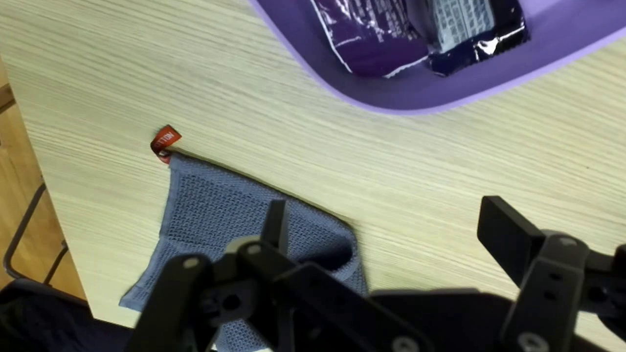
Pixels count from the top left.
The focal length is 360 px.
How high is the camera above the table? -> 19.6 cm
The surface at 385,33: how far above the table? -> 2.2 cm
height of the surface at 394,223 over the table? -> 0.0 cm
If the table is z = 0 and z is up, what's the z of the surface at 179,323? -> 16.6 cm
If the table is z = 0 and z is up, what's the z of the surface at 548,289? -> 14.7 cm
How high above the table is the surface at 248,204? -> 0.0 cm
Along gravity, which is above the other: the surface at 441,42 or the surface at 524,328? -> the surface at 524,328
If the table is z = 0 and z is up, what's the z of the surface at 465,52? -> 1.5 cm
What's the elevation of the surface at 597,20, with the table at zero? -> 2.9 cm
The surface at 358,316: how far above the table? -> 16.0 cm
